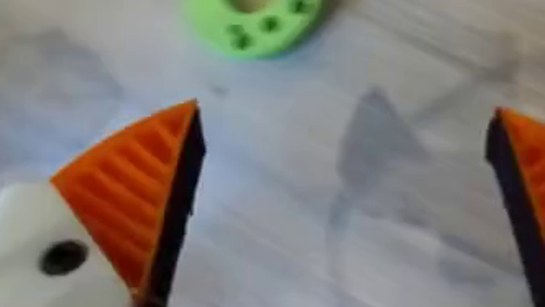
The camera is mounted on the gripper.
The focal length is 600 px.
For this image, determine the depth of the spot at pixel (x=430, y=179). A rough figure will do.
33cm
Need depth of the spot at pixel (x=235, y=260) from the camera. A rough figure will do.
39cm
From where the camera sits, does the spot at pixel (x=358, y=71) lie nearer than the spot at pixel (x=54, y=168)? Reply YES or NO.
YES
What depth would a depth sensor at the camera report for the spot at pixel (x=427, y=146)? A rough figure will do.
33cm
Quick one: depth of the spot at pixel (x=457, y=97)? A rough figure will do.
32cm
